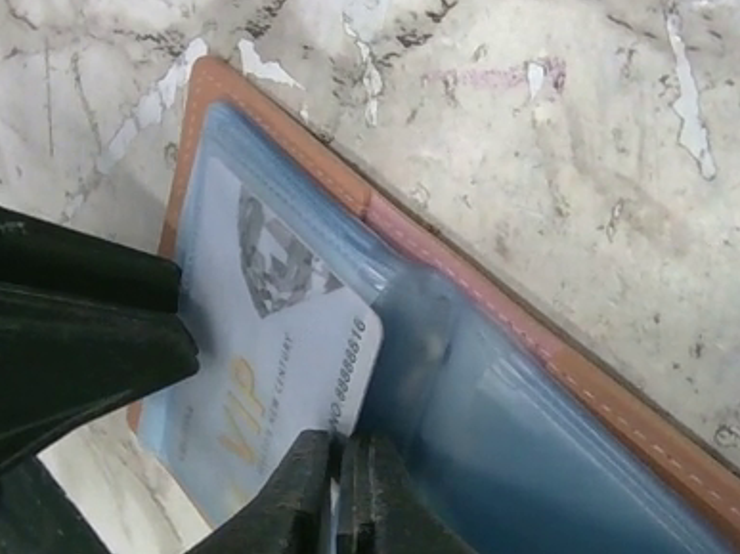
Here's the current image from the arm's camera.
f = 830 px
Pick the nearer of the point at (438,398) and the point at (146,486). The point at (438,398) is closer.
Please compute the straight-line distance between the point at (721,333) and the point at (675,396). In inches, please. Best guess: 0.4 in.
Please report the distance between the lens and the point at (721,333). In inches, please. Around 4.1 in.
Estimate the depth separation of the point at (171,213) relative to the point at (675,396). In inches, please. 3.4 in.
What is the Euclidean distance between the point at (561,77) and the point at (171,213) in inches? About 4.3 in, straight-line.
